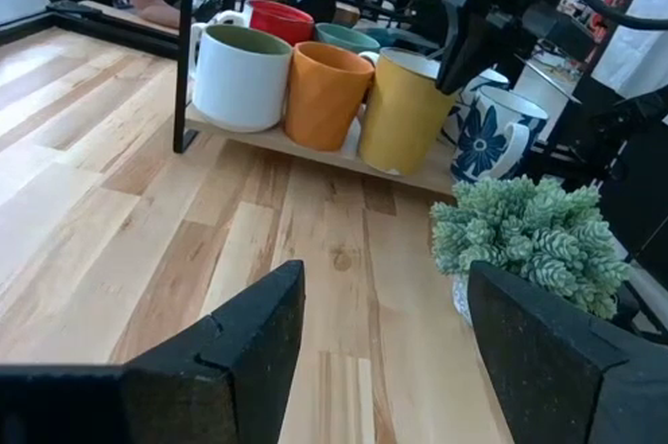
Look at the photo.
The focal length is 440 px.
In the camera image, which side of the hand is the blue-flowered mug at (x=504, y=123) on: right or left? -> right
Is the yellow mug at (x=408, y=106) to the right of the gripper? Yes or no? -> Yes
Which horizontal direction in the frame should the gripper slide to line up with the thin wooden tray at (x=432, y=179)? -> right
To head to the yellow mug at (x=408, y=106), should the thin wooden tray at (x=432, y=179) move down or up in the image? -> up
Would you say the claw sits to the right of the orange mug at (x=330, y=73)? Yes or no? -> Yes
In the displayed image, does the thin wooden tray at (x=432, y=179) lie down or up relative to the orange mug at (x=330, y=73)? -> down
